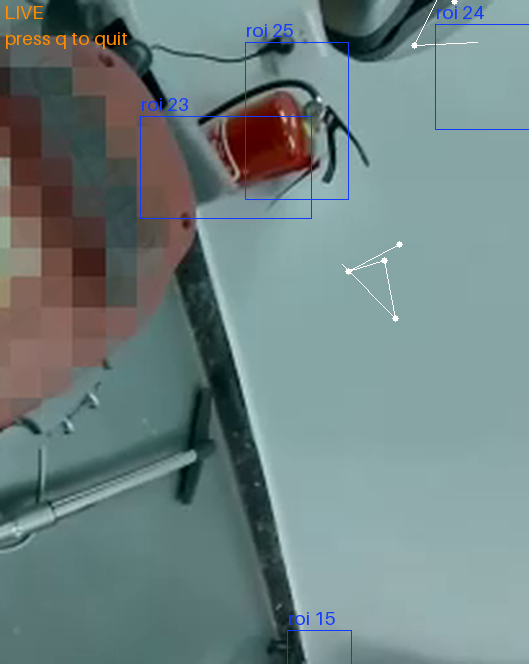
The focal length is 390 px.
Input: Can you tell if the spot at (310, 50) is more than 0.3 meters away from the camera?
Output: Yes.
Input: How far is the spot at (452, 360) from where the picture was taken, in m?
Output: 0.68 meters.
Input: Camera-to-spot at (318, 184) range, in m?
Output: 0.67 meters.
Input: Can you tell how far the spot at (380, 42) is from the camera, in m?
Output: 0.11 meters.
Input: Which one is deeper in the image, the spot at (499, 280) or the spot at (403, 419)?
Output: The spot at (403, 419).
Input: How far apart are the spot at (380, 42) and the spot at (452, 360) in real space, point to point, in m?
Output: 0.66 meters.
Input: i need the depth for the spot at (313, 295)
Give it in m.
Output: 0.76 meters.
